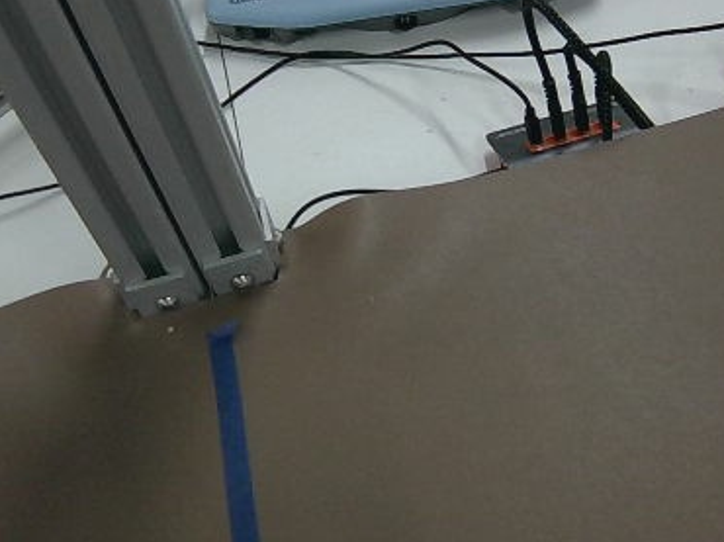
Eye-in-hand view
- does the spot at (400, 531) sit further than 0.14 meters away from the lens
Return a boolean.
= True
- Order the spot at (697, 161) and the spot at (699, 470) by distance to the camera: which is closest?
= spot at (699, 470)
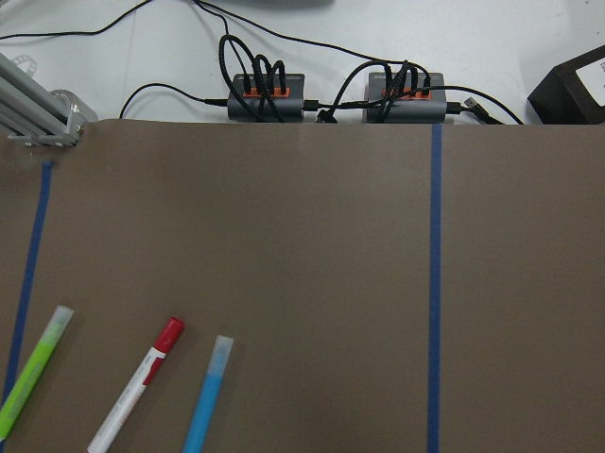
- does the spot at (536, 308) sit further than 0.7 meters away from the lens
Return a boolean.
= False
